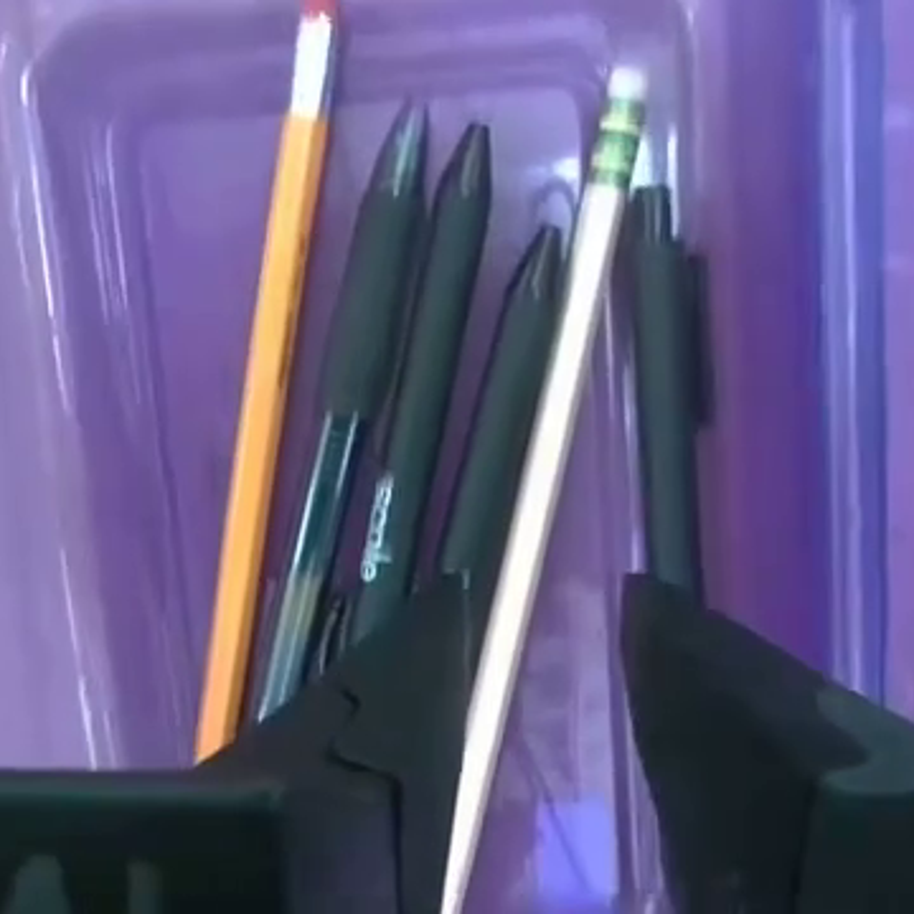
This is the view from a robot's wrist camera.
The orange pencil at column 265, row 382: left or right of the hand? To grasp the orange pencil at column 265, row 382, the jaws have to slide left.
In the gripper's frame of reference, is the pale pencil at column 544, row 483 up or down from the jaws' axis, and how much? In the gripper frame, the vertical correction needed to align with the pale pencil at column 544, row 483 is 0.1cm up.
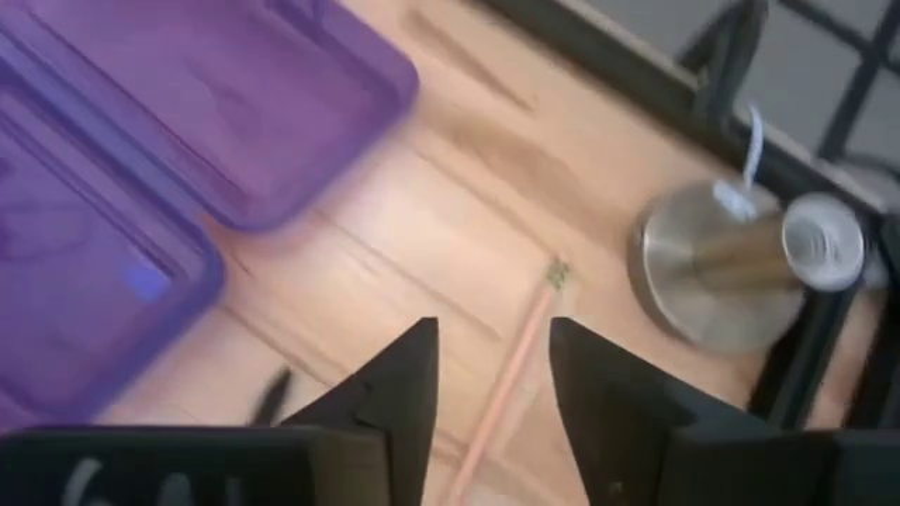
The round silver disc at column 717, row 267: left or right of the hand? To grasp the round silver disc at column 717, row 267, the jaws have to slide right.
